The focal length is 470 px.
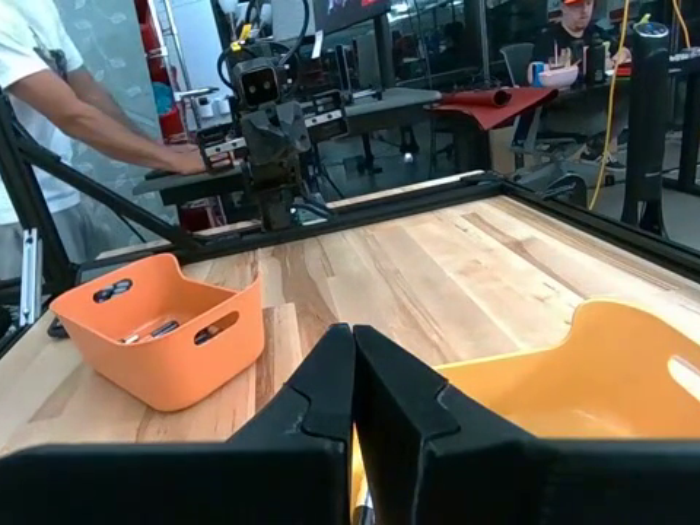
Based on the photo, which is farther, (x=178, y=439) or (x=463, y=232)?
(x=463, y=232)

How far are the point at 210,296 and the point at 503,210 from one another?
451 mm

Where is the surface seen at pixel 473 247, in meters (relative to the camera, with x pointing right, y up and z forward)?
(0.155, 0.020, 0.619)

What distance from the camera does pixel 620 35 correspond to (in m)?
2.52

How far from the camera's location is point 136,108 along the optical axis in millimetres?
2108

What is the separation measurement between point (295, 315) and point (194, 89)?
2.44 m

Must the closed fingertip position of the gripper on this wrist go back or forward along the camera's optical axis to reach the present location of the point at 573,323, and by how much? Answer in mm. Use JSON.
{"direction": "forward", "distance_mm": 194}

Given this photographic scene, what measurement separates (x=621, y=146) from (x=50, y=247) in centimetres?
317.1

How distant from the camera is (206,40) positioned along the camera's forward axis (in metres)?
2.67

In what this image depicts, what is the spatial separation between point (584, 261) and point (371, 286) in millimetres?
231

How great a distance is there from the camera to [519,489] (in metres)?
0.04

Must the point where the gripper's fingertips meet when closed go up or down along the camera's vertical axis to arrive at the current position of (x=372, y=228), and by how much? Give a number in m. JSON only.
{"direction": "up", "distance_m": 0.073}

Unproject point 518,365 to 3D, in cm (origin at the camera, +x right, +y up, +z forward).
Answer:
(10.6, -6.5, 30.9)

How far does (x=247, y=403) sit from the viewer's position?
387mm

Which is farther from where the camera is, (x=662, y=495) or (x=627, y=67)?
(x=627, y=67)

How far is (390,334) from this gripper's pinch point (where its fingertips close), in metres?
0.35

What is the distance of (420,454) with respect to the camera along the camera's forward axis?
2.43 inches

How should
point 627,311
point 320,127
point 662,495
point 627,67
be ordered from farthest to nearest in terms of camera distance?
1. point 627,67
2. point 320,127
3. point 627,311
4. point 662,495

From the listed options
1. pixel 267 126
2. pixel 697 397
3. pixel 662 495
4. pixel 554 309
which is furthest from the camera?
pixel 267 126

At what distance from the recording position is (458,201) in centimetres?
78.8

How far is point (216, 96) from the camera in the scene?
8.881ft

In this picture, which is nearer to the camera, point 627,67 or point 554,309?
point 554,309

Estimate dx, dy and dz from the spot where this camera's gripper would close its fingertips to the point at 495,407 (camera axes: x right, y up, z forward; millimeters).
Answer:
(92, -76, 207)

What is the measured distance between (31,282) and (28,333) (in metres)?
0.09

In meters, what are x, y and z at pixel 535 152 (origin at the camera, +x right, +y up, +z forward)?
(1.300, 0.776, 3.439)

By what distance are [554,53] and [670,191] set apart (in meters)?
1.15

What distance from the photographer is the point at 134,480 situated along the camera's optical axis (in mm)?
33
